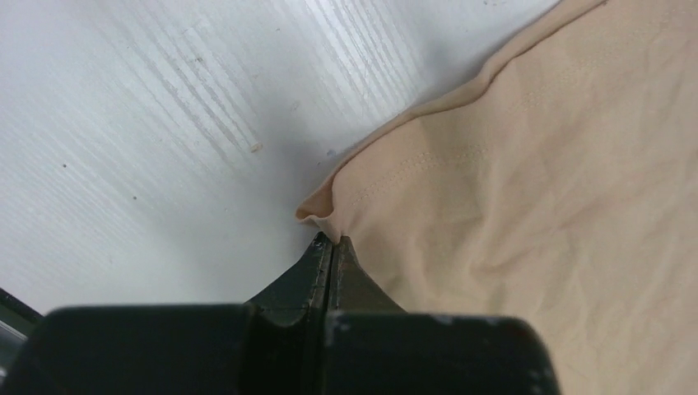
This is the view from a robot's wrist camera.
pixel [311, 48] z distance from camera ... 132 millimeters
measured depth of pixel [180, 31] ... 124 millimeters
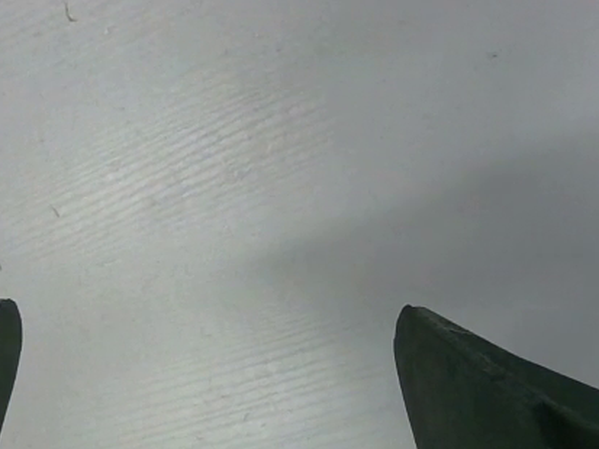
pixel [472, 262] z distance from camera ... 258 millimeters
measured depth of pixel [438, 19] ... 253 millimeters
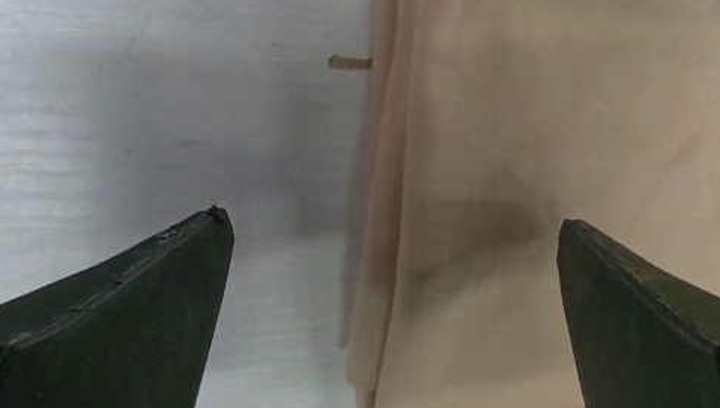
pixel [641, 264] z distance from camera ... 109 millimeters
measured depth of pixel [585, 264] ... 125 millimeters
